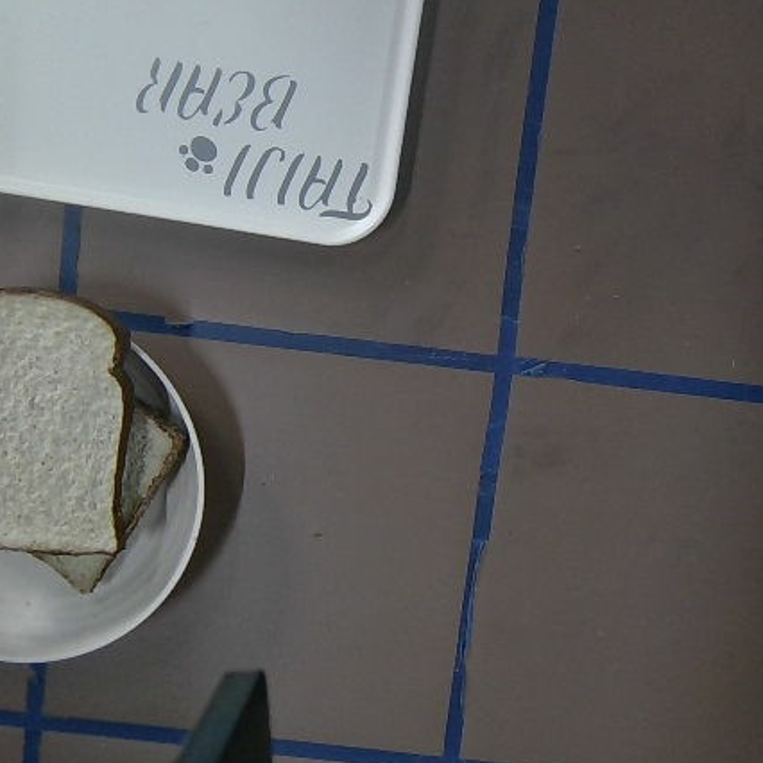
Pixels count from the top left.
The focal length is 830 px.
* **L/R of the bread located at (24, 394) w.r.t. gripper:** Left.
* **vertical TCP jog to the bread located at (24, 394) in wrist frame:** 0.9 inches up.
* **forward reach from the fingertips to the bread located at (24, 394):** 10.6 inches.
